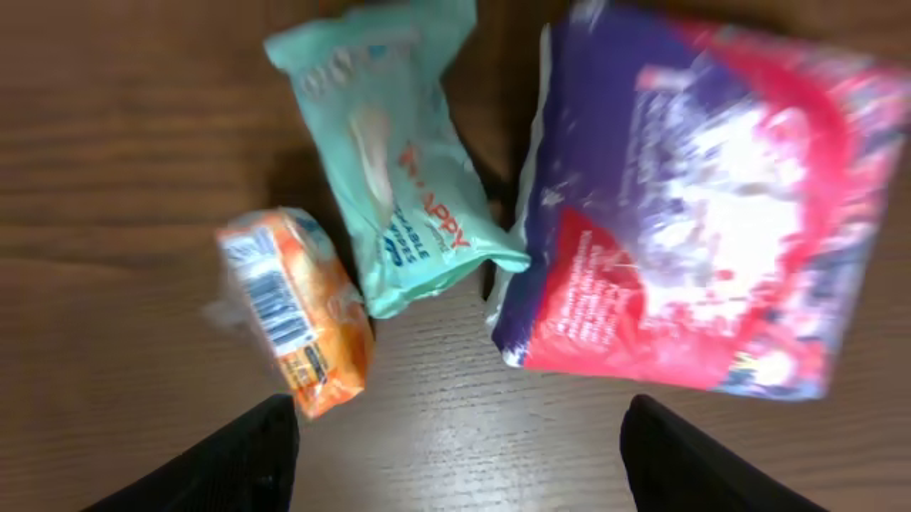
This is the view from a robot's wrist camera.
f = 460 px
From the lens, the small orange packet at (292, 313) is about 7 inches away.
To be aimed dead at the mint-green packet at (400, 158), I should move in my camera view up.
Relative to the end effector, the small orange packet at (292, 313) falls on the left.
